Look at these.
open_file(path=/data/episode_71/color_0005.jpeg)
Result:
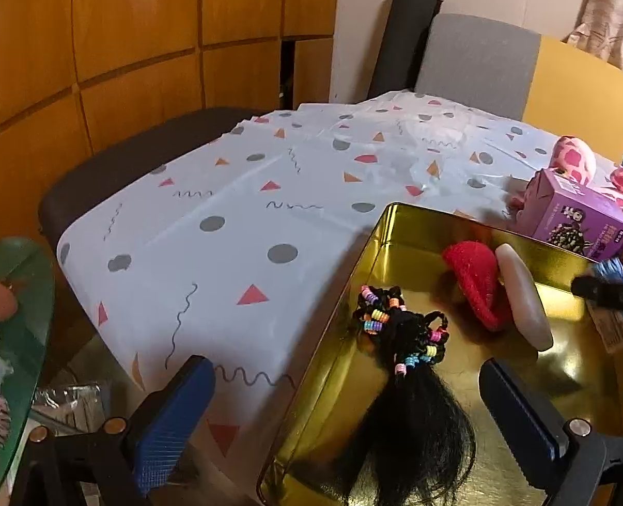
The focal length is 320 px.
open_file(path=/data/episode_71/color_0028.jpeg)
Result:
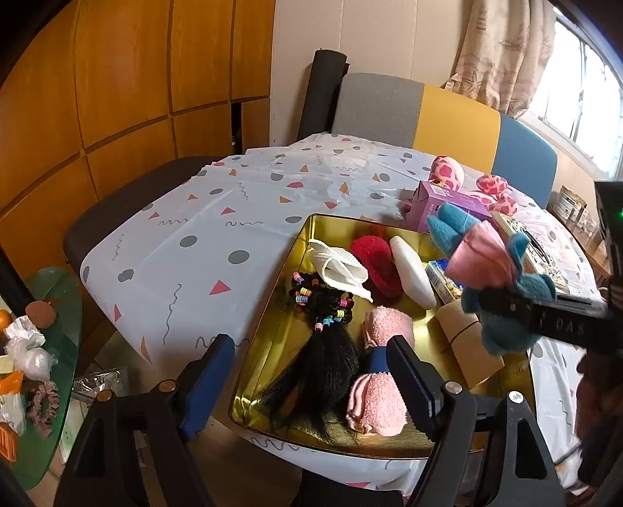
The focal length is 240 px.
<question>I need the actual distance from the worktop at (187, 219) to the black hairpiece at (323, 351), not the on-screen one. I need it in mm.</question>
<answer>around 363 mm</answer>
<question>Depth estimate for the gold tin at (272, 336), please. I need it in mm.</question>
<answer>around 232 mm</answer>
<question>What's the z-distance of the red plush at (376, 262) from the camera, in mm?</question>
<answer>around 293 mm</answer>
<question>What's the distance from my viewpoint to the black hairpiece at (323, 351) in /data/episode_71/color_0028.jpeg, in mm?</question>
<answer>around 194 mm</answer>
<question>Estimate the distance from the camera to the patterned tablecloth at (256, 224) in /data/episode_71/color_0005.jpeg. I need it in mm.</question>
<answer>around 361 mm</answer>
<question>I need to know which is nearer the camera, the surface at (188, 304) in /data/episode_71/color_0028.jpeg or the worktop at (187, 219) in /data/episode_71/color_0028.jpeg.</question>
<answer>the surface at (188, 304) in /data/episode_71/color_0028.jpeg</answer>
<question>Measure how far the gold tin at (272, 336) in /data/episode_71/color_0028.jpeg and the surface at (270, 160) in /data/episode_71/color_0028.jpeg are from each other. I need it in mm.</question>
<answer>around 542 mm</answer>
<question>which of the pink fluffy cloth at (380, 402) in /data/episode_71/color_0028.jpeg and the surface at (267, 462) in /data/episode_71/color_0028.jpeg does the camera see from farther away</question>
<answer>the surface at (267, 462) in /data/episode_71/color_0028.jpeg</answer>
